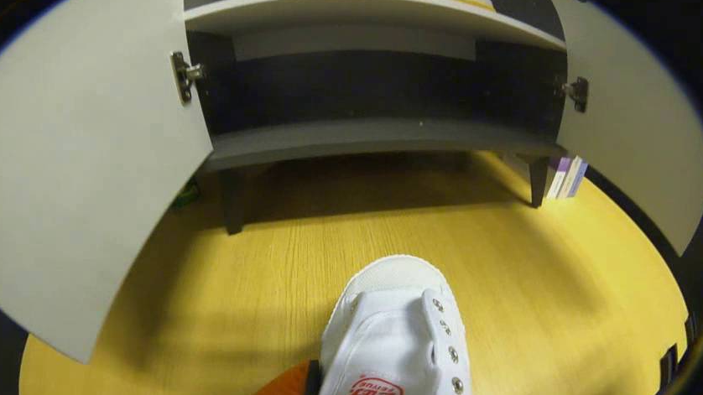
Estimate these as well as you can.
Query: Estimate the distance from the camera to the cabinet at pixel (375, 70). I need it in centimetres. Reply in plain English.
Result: Along the camera's viewing axis, the cabinet at pixel (375, 70) is 44.8 cm out.
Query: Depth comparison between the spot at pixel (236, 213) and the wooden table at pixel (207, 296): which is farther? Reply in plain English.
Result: Between the spot at pixel (236, 213) and the wooden table at pixel (207, 296), the one lying at greater depth is the spot at pixel (236, 213).
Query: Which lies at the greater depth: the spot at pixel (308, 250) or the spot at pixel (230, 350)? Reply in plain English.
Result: Of the two, the spot at pixel (308, 250) and the spot at pixel (230, 350), the farther is the spot at pixel (308, 250).
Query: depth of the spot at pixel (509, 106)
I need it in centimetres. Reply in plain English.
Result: The z-distance from the camera to the spot at pixel (509, 106) is 40.0 cm.
